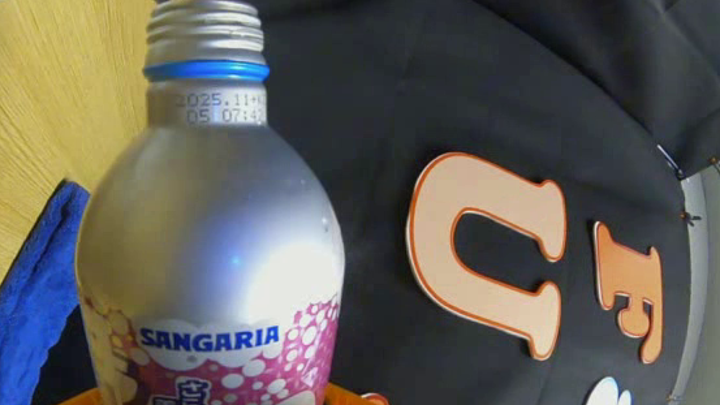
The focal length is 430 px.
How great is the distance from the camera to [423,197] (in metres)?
0.536

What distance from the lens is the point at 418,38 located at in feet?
1.981

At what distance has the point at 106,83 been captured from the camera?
0.295 meters

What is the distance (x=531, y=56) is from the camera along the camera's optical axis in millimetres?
706

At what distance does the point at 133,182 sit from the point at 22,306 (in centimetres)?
34.1

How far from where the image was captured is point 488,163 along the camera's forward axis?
0.590 meters

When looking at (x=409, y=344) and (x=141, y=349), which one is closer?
(x=141, y=349)

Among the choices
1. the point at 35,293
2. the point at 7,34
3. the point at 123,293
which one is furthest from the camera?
the point at 35,293

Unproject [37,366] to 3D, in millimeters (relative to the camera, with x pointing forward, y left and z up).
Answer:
(313, 326, -210)

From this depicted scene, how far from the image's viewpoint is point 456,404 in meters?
0.454

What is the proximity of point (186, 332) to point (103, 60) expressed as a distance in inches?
12.39

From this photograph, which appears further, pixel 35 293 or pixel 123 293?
pixel 35 293

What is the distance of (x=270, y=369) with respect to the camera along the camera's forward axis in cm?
7.3

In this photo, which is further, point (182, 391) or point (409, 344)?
point (409, 344)

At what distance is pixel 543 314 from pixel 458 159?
28.0 centimetres

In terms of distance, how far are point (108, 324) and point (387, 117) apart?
521mm

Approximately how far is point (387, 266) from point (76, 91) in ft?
1.270

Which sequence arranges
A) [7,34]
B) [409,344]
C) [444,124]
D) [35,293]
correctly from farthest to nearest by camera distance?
1. [444,124]
2. [409,344]
3. [35,293]
4. [7,34]

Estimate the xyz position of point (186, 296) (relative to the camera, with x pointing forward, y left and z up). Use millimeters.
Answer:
(62, 28, -18)

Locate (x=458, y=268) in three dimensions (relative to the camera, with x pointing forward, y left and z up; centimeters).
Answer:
(51.8, -13.0, -9.2)

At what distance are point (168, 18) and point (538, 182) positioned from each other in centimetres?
64.3

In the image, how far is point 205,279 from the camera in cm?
6.3

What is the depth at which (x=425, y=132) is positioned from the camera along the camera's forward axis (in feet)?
1.856
